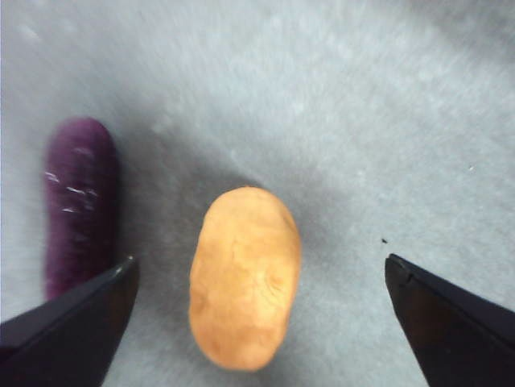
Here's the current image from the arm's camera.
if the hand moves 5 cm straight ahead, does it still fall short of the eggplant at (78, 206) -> yep
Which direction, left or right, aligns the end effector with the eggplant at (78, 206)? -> left
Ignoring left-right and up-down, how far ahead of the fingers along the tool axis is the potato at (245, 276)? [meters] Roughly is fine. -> approx. 0.04 m
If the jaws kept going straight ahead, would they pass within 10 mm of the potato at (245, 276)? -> nope
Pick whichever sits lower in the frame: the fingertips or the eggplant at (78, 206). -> the fingertips
